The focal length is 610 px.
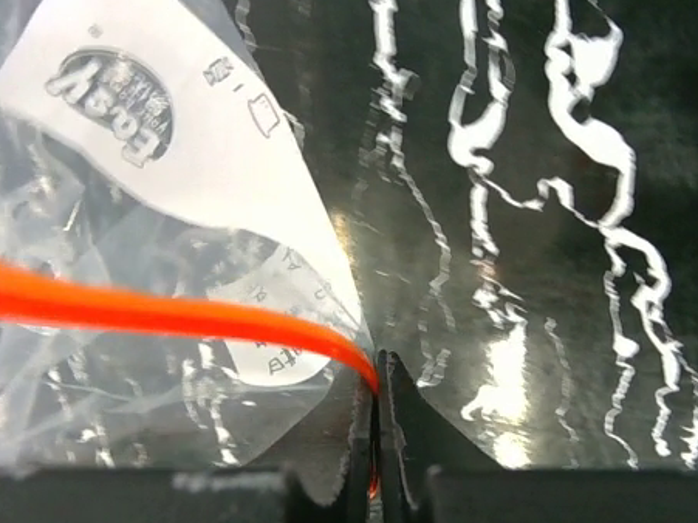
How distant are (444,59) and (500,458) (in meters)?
0.158

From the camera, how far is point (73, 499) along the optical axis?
3.4cm

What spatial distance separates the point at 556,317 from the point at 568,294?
0.010m

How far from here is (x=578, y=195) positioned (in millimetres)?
207

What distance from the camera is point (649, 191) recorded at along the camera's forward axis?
0.636 feet

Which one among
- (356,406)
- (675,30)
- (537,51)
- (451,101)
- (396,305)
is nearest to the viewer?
(356,406)

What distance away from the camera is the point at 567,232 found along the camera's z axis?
21.1cm

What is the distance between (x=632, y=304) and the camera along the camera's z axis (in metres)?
0.202

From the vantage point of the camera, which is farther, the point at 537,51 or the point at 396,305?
the point at 396,305

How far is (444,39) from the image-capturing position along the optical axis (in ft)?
0.743

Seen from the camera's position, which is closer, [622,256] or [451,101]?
[622,256]

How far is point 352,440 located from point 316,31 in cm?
20.9

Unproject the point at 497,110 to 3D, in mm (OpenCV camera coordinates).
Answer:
(54, -55, 219)

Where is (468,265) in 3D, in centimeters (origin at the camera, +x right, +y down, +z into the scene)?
(4.7, 0.2, 23.5)

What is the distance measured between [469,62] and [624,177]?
0.070 metres

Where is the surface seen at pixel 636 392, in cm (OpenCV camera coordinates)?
(10.1, 4.6, 20.5)

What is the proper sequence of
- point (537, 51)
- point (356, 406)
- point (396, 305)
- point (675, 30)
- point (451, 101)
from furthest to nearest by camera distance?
point (396, 305), point (451, 101), point (537, 51), point (675, 30), point (356, 406)

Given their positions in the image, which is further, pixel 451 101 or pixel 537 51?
pixel 451 101

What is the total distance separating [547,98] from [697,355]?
0.329 ft

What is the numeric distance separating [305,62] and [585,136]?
0.404ft

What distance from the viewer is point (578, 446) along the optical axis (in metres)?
0.220

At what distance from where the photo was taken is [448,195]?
235mm

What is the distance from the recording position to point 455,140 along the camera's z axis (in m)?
0.230
